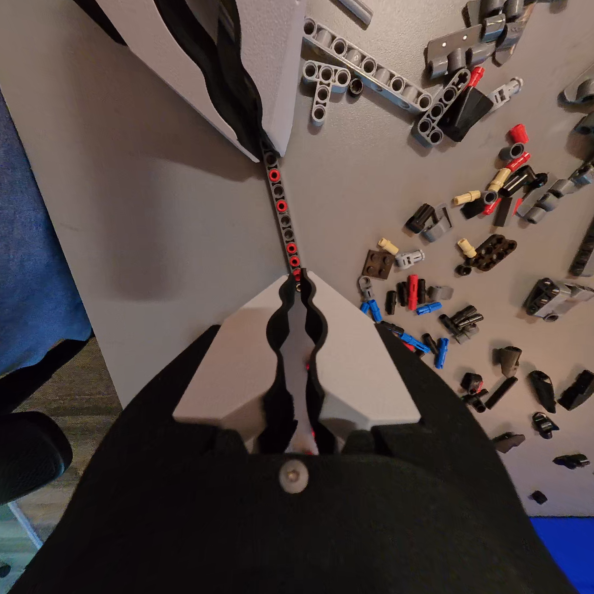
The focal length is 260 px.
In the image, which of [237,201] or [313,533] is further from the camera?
[237,201]

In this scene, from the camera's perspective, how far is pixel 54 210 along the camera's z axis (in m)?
0.15

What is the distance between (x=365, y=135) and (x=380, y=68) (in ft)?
0.09

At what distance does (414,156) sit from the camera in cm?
14.2

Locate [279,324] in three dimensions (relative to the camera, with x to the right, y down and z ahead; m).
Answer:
(-0.007, 0.011, 0.102)

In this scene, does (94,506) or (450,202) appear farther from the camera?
(450,202)

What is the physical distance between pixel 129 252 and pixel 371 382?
16.5cm

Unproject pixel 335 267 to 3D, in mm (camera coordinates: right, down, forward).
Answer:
(25, -19, 165)

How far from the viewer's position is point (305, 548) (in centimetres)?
4.1

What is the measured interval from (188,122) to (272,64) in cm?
7.1

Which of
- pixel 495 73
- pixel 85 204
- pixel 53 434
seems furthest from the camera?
pixel 53 434

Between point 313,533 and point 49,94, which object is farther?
point 49,94

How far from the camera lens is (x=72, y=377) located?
112.0 cm

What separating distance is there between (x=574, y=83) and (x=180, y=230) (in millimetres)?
221

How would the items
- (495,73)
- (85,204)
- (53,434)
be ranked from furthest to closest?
(53,434)
(85,204)
(495,73)

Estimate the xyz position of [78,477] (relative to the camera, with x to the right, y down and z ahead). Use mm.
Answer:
(-1168, 965, 1363)

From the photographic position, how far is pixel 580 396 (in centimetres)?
18.5

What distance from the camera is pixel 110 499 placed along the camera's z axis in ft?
0.16

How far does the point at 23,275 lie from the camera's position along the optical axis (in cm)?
15.4

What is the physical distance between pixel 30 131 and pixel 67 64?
4.2 cm

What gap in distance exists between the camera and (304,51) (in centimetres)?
12.7

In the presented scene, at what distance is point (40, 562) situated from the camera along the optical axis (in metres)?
0.04

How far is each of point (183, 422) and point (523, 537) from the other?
71 millimetres
